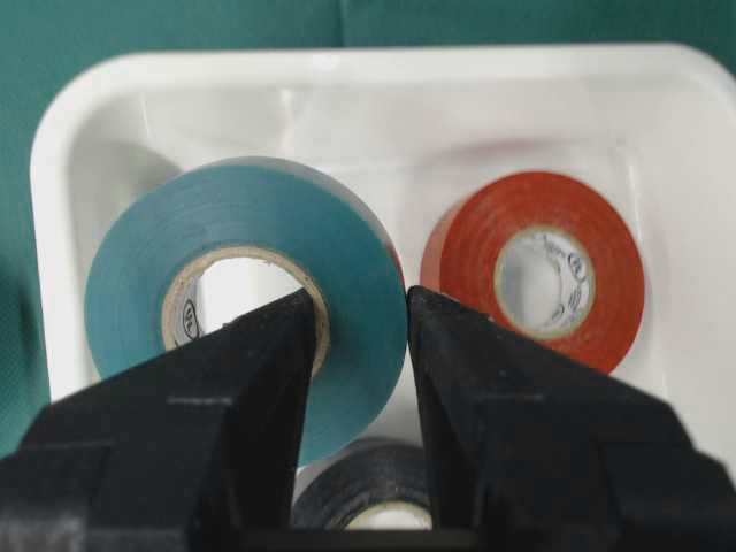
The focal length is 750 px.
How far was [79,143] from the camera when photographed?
19.2 cm

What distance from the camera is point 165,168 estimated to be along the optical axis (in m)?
0.230

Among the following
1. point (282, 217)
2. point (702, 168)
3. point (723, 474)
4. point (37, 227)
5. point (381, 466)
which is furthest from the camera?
point (702, 168)

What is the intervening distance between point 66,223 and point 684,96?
190 millimetres

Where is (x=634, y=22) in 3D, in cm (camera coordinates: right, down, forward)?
(10.0, -9.8, 27.5)

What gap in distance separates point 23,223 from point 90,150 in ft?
0.146

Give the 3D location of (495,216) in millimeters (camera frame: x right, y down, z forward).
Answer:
(42, -23, 240)

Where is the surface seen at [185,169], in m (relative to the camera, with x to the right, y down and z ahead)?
(-0.056, -0.037, 0.234)

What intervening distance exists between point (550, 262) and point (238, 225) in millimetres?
142

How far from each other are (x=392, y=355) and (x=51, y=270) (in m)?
0.091

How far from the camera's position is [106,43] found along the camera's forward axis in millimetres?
234

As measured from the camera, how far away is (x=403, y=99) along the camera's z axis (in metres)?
0.220

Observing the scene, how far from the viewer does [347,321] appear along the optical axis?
158 millimetres

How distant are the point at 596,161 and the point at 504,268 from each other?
0.054m

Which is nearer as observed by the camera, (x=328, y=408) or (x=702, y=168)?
(x=328, y=408)

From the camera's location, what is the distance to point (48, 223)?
0.615 feet

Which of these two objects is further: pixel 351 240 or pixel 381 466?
pixel 381 466

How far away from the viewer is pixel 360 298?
0.157 m

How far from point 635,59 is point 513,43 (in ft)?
0.161

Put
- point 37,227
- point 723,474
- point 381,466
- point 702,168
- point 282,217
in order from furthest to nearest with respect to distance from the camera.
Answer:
point 702,168, point 381,466, point 37,227, point 282,217, point 723,474

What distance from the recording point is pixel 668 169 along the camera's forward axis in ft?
0.853

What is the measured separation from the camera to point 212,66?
0.198 metres

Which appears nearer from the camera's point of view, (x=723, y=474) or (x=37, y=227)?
(x=723, y=474)
